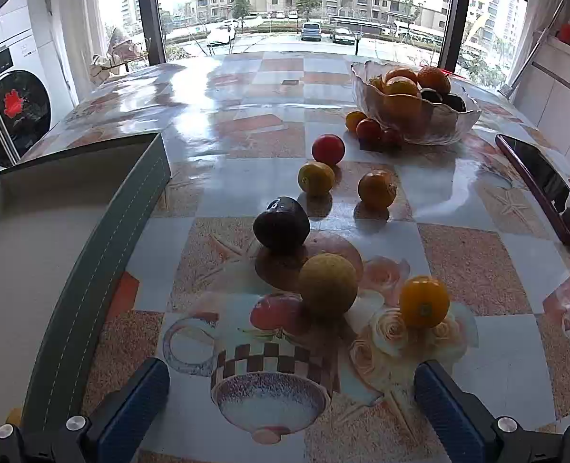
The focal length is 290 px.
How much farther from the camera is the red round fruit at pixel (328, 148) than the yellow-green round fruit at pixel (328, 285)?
7.8 centimeters.
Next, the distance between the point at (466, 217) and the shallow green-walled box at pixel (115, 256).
21.3 centimeters.
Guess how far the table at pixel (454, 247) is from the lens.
15.2 centimeters.
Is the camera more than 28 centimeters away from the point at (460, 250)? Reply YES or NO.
NO.
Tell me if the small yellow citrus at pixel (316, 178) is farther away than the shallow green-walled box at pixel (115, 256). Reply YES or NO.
YES.
